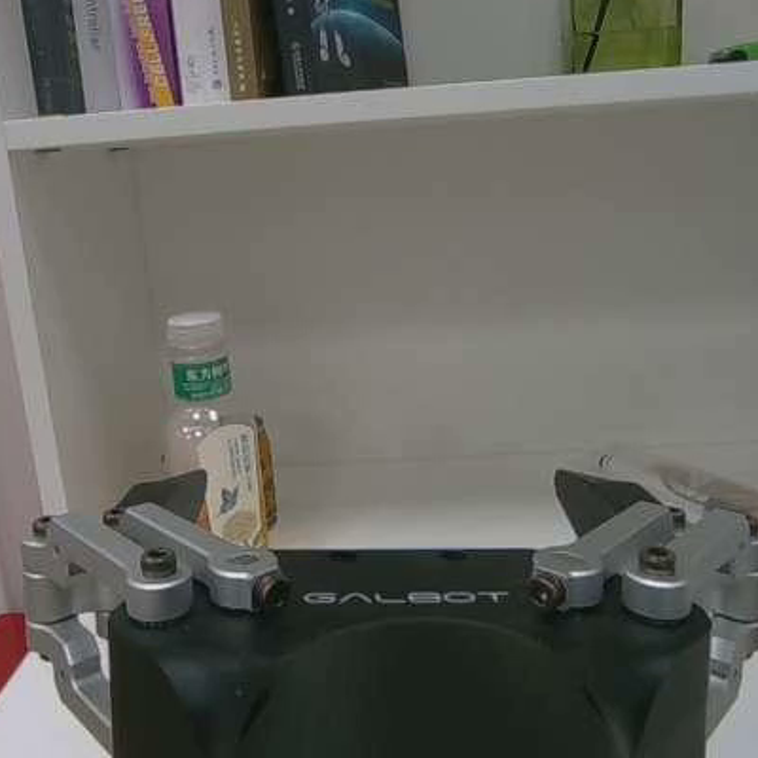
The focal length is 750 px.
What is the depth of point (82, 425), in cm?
55.7
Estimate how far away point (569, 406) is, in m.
0.734
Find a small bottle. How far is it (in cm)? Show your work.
Pixel: (626, 14)
Edges: (569, 6), (681, 6)
Apparent size = 681 - 569 = 112 px
Physical size ~ 9.0 cm
Distance from the camera = focal length * physical size / apparent size = 750 * 9.0 / 112 = 60.3 cm
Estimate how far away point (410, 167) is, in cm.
69.2
